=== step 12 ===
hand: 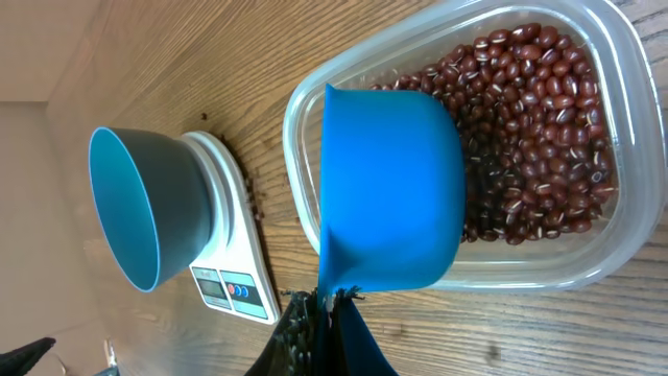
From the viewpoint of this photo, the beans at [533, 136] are 14 cm away.
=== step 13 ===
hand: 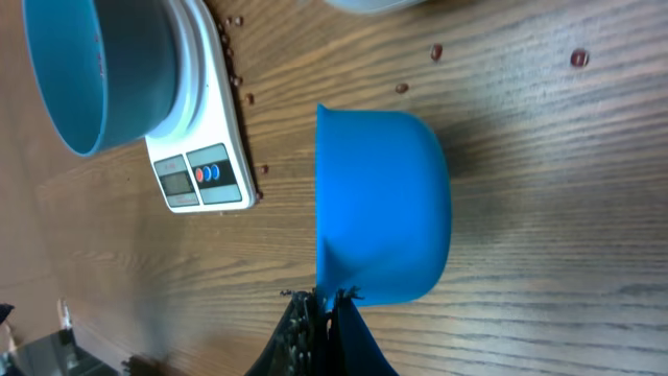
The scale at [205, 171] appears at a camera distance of 33 cm.
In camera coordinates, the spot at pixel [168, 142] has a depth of 35 cm.
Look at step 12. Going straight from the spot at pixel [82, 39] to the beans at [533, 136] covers 76 cm.
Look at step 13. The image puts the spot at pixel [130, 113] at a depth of 26 cm.
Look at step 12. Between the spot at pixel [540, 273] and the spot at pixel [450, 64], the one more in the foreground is the spot at pixel [540, 273].
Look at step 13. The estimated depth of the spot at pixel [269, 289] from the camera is 33 cm.
